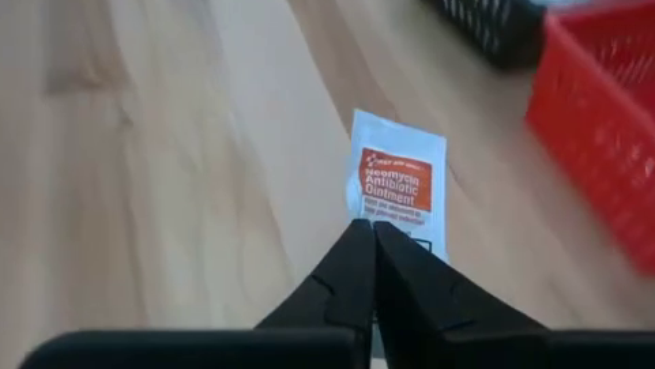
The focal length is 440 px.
Operator: Give the 3D distance separating the surface at (x=34, y=146) and the surface at (x=331, y=279). Tell me briefly.
Robot: About 17.3 cm, straight-line.
Operator: Is the surface at (x=331, y=279) more than 12 cm from where the picture was taken?
Robot: nope
Operator: How far from the surface at (x=138, y=249) is the surface at (x=166, y=78)? Tell me briefly.
Robot: Roughly 8.9 cm in a straight line.
